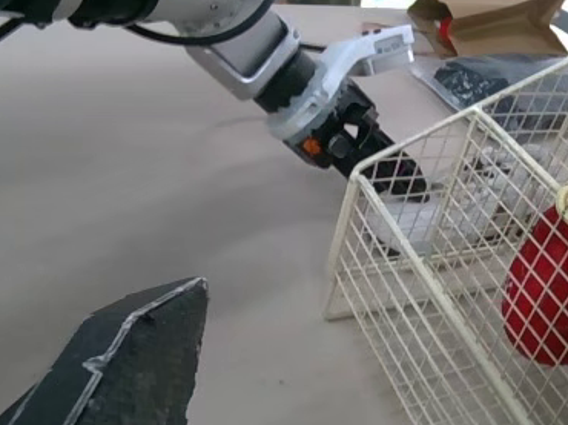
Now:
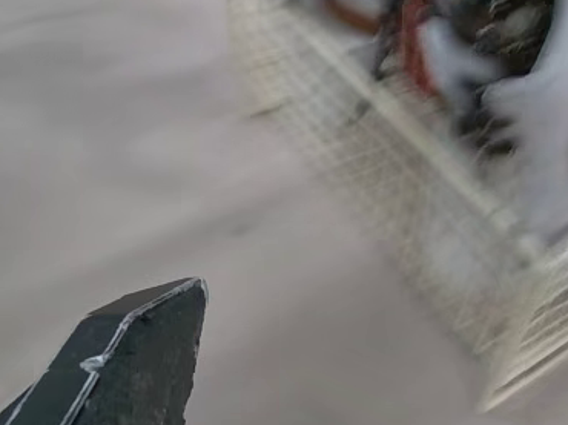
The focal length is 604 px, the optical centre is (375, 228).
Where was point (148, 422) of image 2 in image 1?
on the gripper
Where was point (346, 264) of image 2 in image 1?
out of view
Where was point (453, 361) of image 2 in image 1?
out of view
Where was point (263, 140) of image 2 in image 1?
[332, 358]
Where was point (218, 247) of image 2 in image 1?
out of view
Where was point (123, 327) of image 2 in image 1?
on the gripper
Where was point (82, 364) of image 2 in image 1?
on the gripper
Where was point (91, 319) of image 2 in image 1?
on the gripper
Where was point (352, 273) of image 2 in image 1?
out of view
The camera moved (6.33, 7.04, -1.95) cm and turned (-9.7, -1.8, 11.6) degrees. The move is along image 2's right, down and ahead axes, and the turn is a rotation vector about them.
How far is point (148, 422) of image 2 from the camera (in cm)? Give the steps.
In image 1: it moves with the camera, so can't triangulate
Depth ≈ 7.7 cm
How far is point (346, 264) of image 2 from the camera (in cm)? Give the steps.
In image 1: out of view, so can't triangulate
Depth ≈ 30.8 cm
